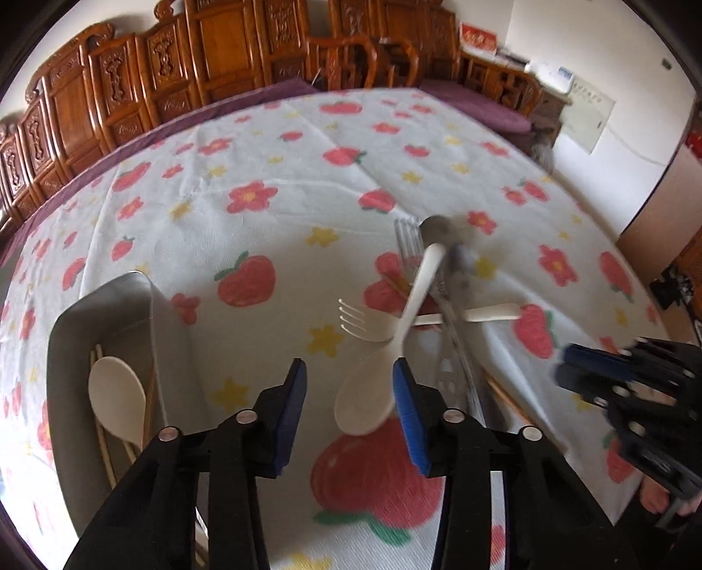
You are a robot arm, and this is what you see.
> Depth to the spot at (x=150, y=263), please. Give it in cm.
20.7 centimetres from the camera.
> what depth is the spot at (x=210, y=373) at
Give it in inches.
Looks like 6.3 inches.
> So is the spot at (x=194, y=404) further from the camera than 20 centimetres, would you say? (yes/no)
No.
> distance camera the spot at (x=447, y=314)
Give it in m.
The depth is 0.181 metres.
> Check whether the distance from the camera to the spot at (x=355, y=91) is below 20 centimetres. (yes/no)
No.
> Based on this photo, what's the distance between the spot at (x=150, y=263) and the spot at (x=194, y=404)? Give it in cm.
Approximately 15.7 centimetres.
